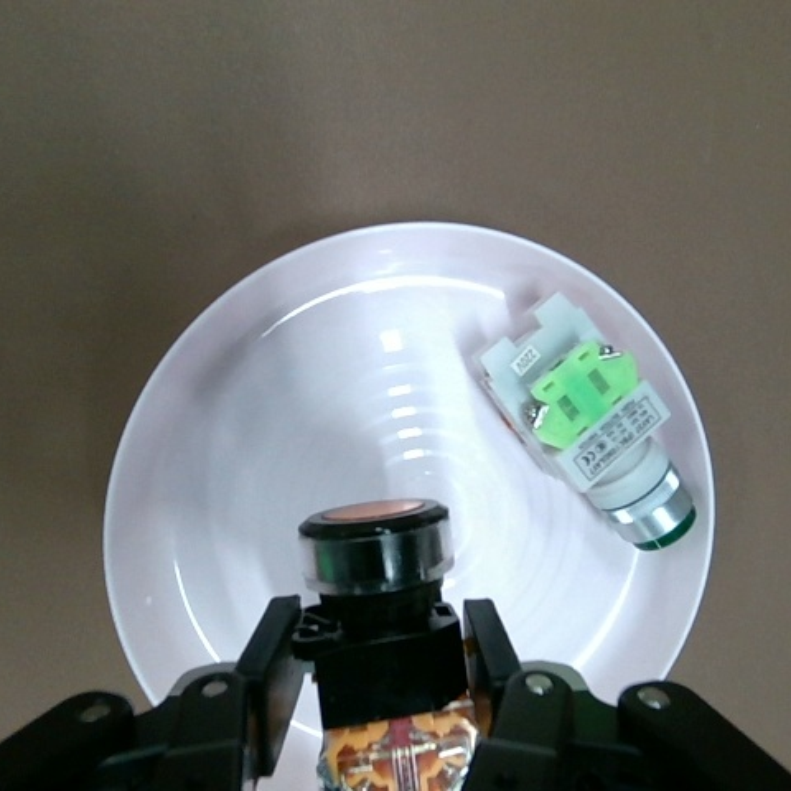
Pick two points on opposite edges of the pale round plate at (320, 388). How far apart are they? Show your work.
Physical size ≈ 17.6 cm
Edge pixels: (115, 462), (709, 460)
Apparent size = √((709 − 115)² + (462 − 460)²) = 594 px
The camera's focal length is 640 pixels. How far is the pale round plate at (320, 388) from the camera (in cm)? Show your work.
Depth = focal length × physical size ÷ apparent size = 640 × 17.6 ÷ 594 = 19.0 cm
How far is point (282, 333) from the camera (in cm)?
18.9
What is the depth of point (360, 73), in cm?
19.1
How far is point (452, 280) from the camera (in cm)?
19.5
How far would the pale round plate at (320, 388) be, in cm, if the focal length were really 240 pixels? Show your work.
Depth = focal length × physical size ÷ apparent size = 240 × 17.6 ÷ 594 = 7.1 cm
